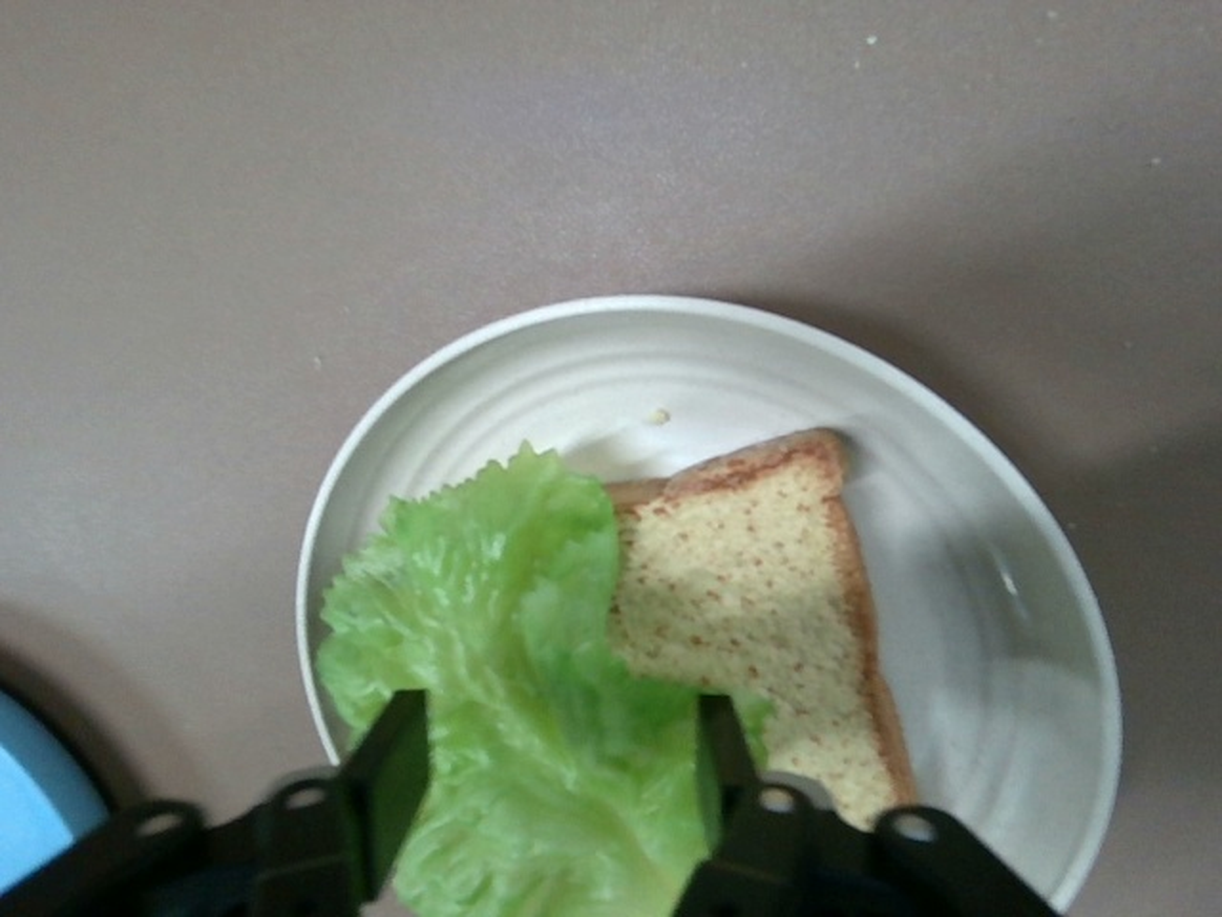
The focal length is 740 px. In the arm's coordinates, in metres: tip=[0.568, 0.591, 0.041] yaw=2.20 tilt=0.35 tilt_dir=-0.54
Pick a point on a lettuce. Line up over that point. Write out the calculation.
Lettuce: pixel (518, 648)
Where the gripper would land: (567, 730)
Error right in the image ~ -0.013 m
Error up in the image ~ 0.016 m
Image right, in the arm's axes = (cos(yaw), sin(yaw)) = (cos(2.20), sin(2.20)) = (-0.589, 0.808)
Image up, in the arm's axes = (-sin(yaw), cos(yaw)) = (-0.808, -0.589)
Move = error right * image right + error up * image up = -0.013 * (-0.589, 0.808) + 0.016 * (-0.808, -0.589) = (-0.005, -0.020) m
Target = tip + move = (0.568, 0.591) + (-0.005, -0.020) = (0.563, 0.571) m
Distance to move = sqrt((-0.005)**2 + (-0.020)**2) = 0.021 m
Already lined up (within 0.02 m)? 0.021 >= 0.02, so no
